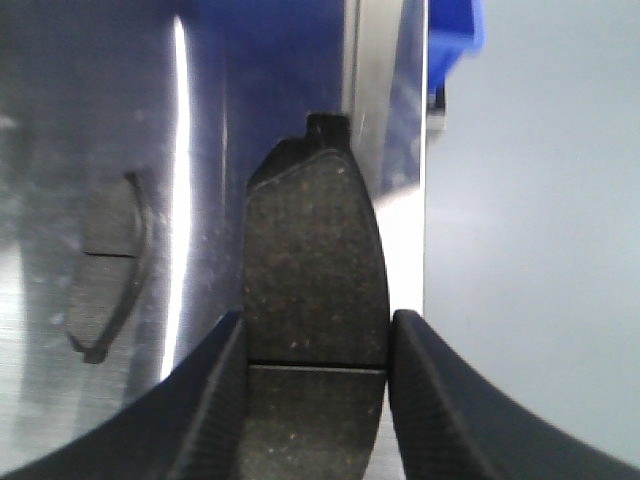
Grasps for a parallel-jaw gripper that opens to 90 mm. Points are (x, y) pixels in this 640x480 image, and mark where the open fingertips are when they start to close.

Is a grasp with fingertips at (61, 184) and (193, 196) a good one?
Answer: No

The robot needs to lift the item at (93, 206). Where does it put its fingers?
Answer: [[63, 262], [168, 262]]

